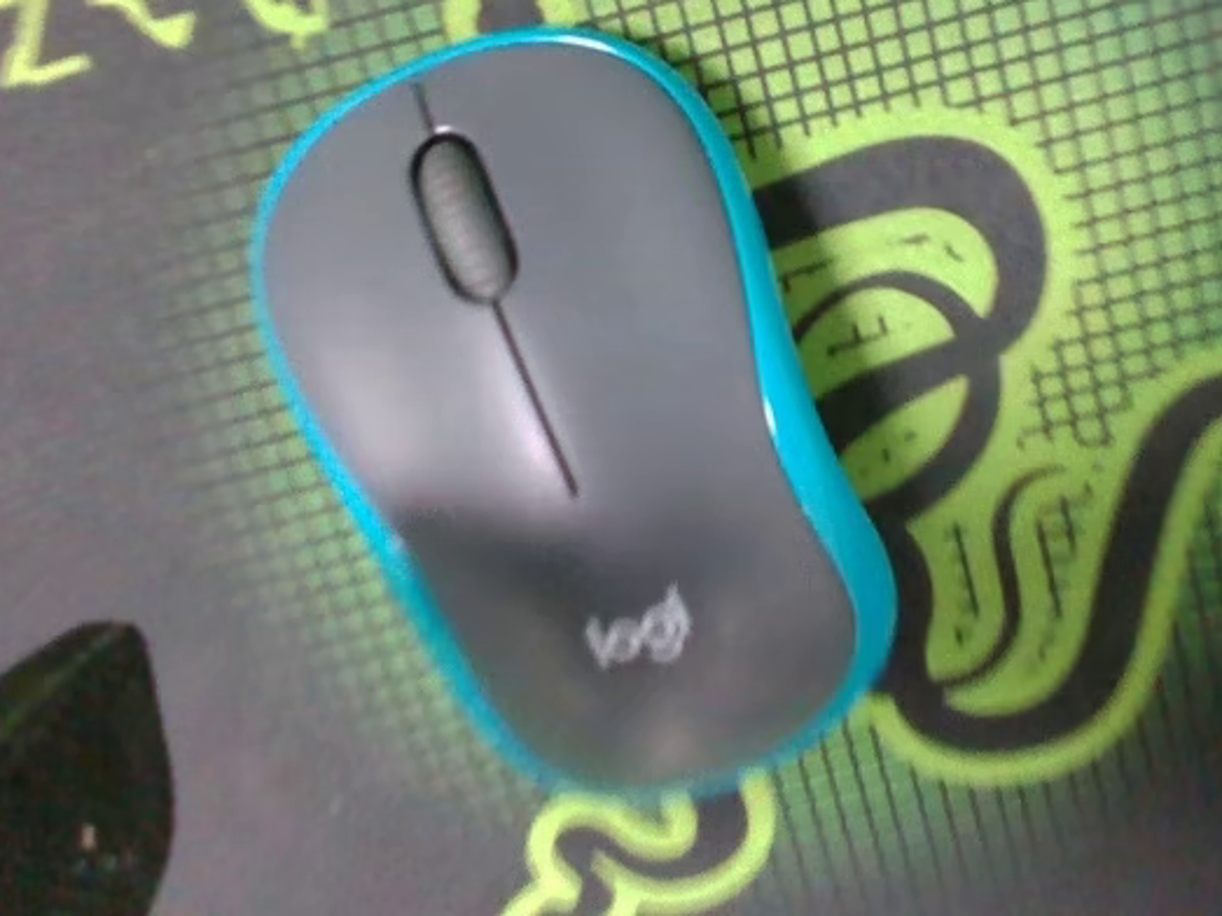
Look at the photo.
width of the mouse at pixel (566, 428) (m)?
It measures about 0.048 m.
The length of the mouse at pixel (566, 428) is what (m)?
0.081 m.
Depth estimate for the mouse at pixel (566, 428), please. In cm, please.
That's 14.0 cm.
